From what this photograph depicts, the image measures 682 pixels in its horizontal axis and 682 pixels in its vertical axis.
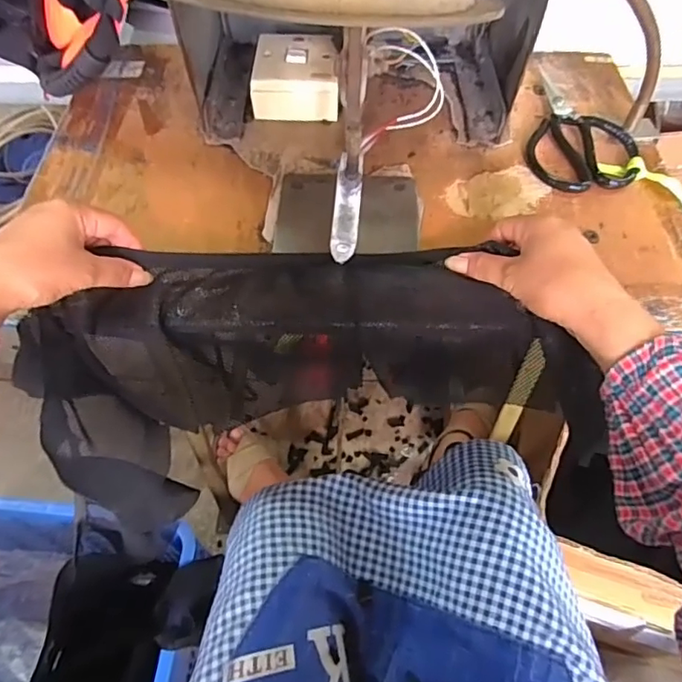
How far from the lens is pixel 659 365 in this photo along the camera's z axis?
317mm

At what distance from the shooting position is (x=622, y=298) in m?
0.342

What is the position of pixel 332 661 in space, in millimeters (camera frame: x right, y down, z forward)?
(-6, 264, 456)

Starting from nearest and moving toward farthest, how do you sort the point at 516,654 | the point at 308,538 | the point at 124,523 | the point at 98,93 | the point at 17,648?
1. the point at 516,654
2. the point at 308,538
3. the point at 98,93
4. the point at 124,523
5. the point at 17,648

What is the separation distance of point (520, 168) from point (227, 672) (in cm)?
50.8

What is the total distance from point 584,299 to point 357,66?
26.5 centimetres

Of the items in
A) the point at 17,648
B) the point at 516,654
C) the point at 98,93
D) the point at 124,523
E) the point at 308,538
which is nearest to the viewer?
the point at 516,654

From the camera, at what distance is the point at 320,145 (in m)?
0.536

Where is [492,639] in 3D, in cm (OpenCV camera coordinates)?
(11.9, 23.2, 42.8)

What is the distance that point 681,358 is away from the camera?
31.4cm

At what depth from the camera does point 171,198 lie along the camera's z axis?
1.651ft

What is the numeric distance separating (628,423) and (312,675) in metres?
0.313

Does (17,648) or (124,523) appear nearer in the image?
(124,523)

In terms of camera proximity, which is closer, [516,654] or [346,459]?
[516,654]

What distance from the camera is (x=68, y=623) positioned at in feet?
2.854

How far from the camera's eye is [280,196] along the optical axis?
0.502 m

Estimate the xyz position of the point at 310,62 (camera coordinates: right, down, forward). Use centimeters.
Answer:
(-3.0, -28.0, 54.1)

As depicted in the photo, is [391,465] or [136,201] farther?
[391,465]

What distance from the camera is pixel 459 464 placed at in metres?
0.525

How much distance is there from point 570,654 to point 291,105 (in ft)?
1.778

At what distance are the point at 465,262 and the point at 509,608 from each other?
0.906ft

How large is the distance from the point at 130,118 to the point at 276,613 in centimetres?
49.6

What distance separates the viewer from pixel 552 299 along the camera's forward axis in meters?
0.366
